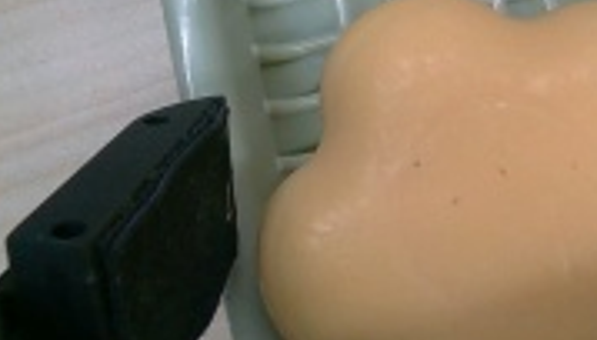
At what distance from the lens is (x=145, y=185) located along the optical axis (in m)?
0.08

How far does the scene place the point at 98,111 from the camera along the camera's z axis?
0.503 ft

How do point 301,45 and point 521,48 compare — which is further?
point 301,45

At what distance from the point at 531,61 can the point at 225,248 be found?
45 millimetres

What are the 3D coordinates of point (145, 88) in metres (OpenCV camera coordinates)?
(-0.029, -0.016, 0.151)

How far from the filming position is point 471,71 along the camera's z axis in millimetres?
84

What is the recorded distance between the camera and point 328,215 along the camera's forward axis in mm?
83

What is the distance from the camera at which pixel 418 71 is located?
8.5cm

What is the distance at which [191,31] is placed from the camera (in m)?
0.12

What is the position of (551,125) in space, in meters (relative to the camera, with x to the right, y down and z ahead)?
(0.029, -0.005, 0.081)

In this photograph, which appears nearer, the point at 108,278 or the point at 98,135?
the point at 108,278

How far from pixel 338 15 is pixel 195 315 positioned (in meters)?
0.07

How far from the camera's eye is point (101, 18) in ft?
0.51

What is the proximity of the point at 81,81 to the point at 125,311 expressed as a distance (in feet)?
0.30

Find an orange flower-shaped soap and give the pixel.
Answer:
(511, 235)

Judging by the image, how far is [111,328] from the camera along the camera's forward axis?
7.3 cm

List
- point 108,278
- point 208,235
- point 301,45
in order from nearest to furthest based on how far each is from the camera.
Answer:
point 108,278 → point 208,235 → point 301,45

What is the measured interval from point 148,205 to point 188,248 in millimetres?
11
